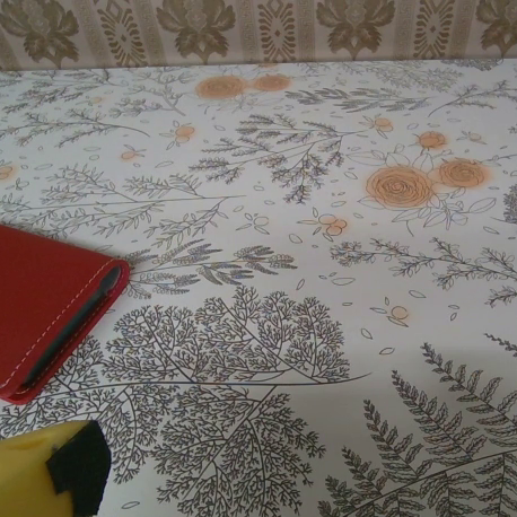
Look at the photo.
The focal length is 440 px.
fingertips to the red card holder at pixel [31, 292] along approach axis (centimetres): 10.2
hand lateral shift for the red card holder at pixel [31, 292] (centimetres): left 12.8
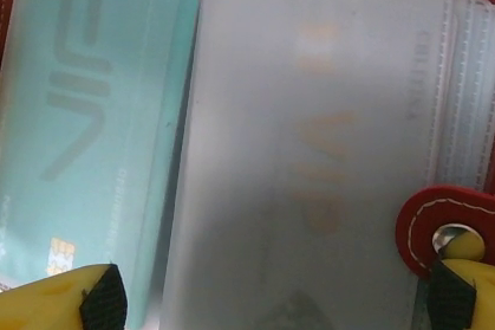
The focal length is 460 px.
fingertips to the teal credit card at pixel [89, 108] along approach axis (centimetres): 4.0
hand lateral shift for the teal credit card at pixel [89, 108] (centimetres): left 4.9
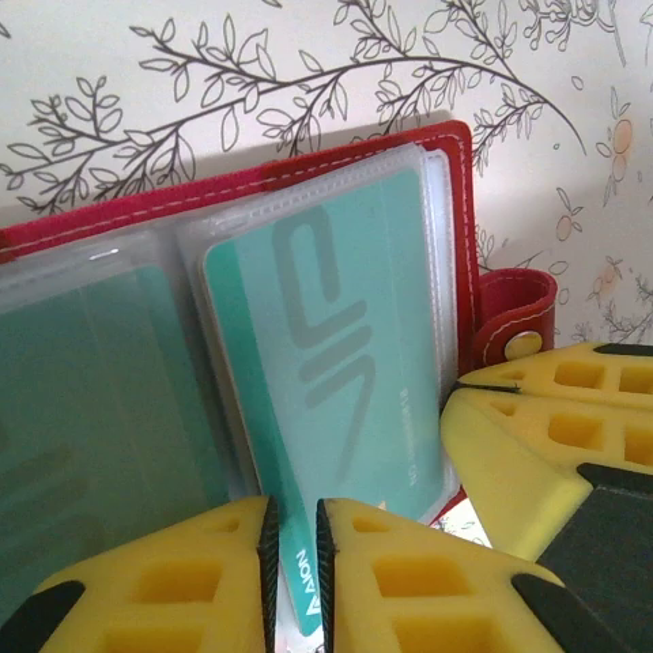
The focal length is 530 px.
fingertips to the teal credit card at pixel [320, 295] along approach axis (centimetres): 1.9
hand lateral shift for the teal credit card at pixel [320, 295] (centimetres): right 0.4
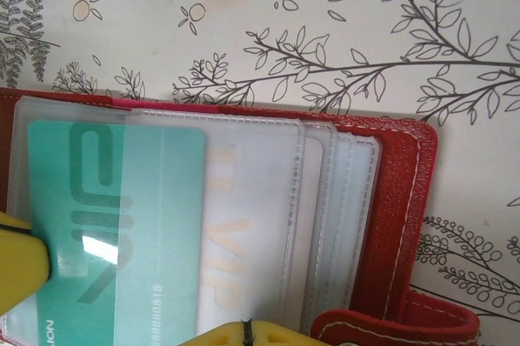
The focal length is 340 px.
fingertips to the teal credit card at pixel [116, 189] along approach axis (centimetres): 2.2
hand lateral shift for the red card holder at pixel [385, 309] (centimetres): right 3.4
